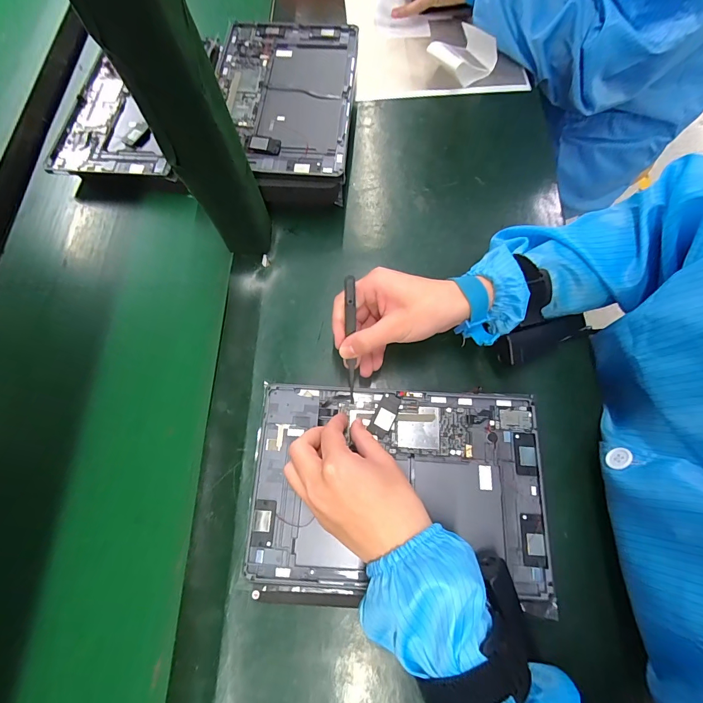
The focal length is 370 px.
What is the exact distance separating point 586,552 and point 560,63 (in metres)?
0.624

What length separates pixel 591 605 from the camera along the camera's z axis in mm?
335

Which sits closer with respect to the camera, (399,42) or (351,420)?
(351,420)

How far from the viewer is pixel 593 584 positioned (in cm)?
34.5

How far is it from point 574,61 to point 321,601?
714 millimetres

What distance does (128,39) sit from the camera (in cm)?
20.8

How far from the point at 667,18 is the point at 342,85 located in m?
0.400

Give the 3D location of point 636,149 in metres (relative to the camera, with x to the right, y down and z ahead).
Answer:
(0.529, -0.375, 0.679)

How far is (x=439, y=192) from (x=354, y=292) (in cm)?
21.8

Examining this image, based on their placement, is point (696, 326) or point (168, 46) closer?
point (168, 46)

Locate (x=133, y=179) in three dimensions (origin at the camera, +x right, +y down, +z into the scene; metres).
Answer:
(-0.270, -0.213, 0.453)

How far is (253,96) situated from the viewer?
0.429 meters

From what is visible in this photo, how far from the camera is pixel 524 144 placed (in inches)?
19.73

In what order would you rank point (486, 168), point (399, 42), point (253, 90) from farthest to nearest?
point (399, 42), point (486, 168), point (253, 90)

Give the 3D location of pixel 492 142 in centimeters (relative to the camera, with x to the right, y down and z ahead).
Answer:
(19.3, -28.7, 50.3)

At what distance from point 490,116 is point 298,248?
0.344m

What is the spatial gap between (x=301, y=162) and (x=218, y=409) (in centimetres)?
27.4

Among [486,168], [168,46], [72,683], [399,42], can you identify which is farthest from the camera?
[399,42]

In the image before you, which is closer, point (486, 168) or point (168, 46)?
point (168, 46)

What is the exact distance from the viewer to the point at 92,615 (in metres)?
0.334

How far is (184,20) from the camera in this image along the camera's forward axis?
0.223 meters

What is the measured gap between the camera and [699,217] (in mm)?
275

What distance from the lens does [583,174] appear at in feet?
2.348
